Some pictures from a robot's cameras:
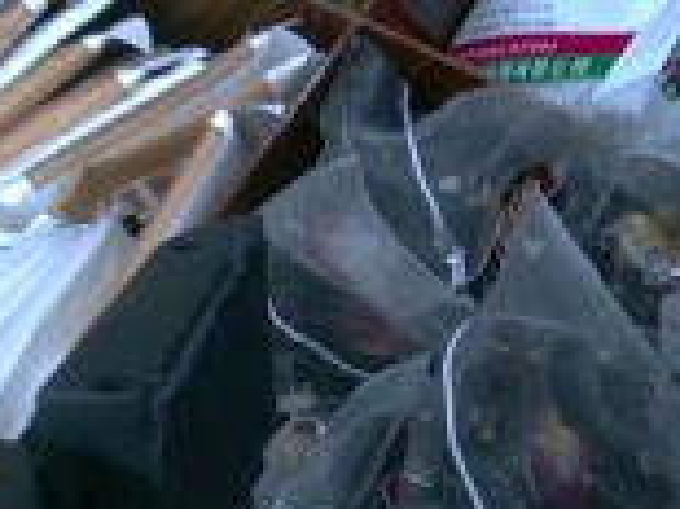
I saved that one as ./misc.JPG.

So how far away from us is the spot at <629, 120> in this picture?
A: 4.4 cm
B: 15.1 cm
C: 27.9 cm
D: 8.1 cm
B
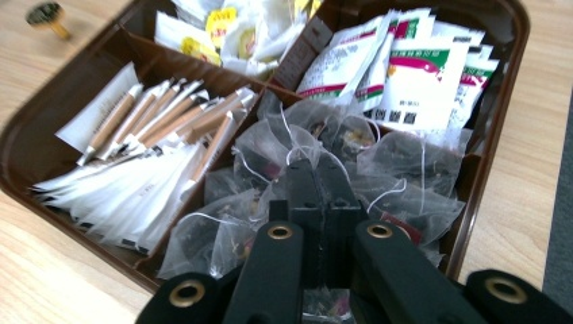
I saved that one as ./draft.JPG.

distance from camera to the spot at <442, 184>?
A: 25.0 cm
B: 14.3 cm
B
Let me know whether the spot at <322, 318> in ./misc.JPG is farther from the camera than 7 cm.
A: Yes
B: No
A
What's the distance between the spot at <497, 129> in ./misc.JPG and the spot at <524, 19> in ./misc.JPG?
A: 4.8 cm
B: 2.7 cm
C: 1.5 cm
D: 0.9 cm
A
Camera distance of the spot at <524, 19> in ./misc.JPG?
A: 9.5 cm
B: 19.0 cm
B
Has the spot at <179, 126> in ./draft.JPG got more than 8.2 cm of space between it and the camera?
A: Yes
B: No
A
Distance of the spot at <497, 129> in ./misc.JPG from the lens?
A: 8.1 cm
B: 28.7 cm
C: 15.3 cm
C
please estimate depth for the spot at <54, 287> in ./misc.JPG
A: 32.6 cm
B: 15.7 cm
B
